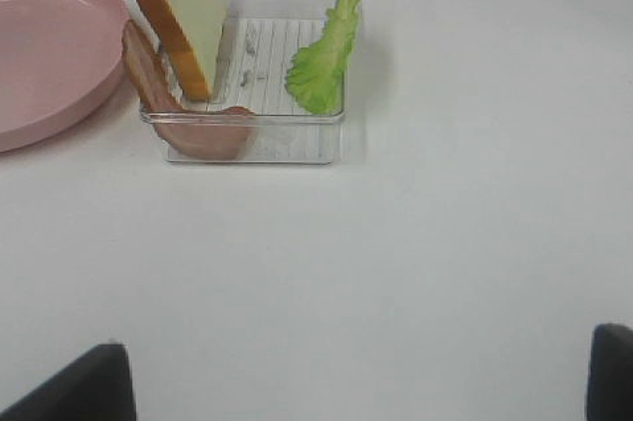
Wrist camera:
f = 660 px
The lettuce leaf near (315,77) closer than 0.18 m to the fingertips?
no
